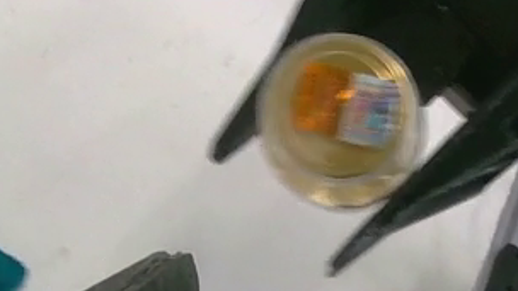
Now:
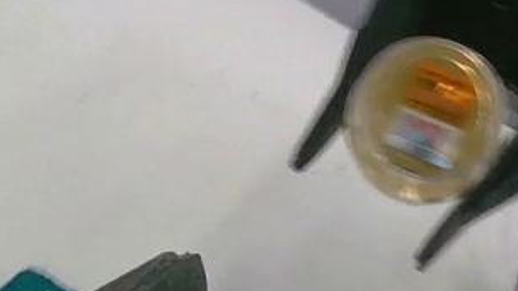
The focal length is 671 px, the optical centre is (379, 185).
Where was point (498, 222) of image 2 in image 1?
[467, 209]
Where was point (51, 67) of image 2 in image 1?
[13, 17]
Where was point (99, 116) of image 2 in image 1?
[59, 73]
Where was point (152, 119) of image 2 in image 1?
[115, 80]
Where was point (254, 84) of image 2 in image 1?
[227, 49]
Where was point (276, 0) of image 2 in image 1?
out of view
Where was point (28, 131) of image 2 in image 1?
out of view
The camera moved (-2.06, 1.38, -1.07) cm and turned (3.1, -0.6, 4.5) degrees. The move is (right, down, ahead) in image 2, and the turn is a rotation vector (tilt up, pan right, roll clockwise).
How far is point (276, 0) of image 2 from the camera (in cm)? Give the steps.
In image 1: out of view, so can't triangulate
Depth ≈ 66.1 cm
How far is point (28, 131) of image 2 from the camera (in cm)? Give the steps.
In image 1: out of view, so can't triangulate
Depth ≈ 42.8 cm
